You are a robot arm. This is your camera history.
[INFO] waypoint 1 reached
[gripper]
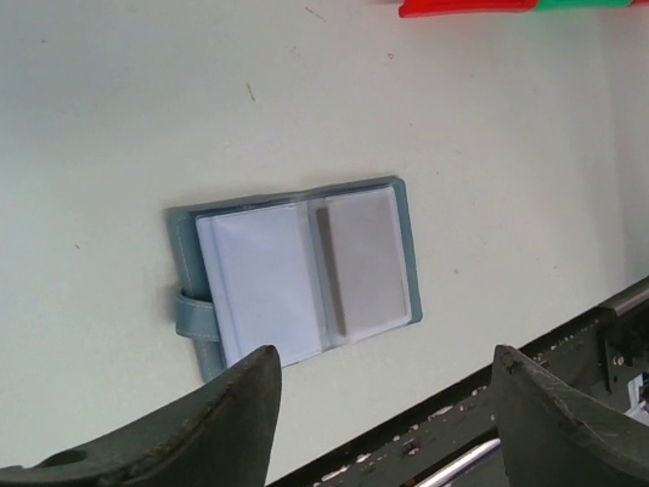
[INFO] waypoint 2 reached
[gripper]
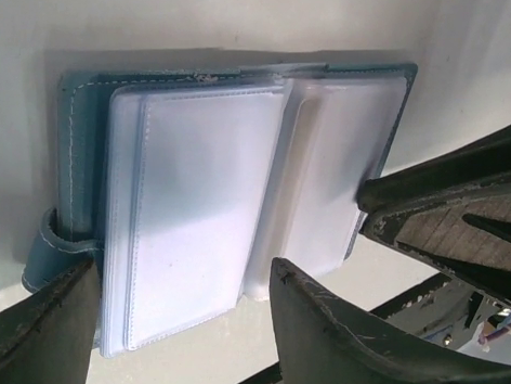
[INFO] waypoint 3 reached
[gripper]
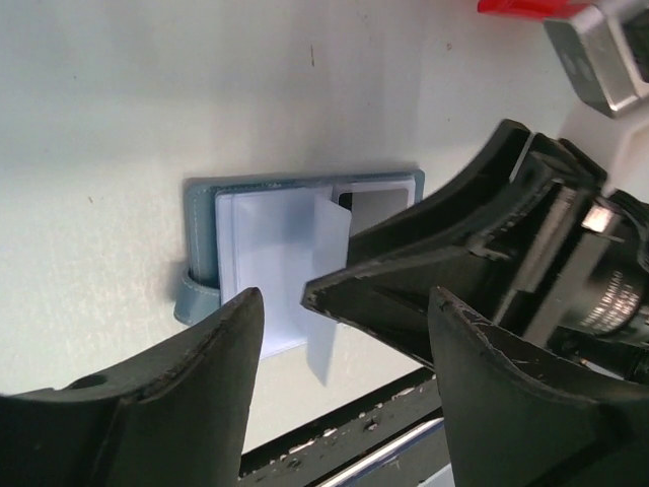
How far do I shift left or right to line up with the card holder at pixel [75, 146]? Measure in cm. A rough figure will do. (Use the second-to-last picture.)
3 cm to the left
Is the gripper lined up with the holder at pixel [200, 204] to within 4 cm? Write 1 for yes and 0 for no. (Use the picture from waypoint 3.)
0
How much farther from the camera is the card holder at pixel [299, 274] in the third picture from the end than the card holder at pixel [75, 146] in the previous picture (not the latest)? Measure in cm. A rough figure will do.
19 cm
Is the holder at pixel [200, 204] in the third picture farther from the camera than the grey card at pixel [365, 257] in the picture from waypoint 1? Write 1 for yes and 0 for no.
0
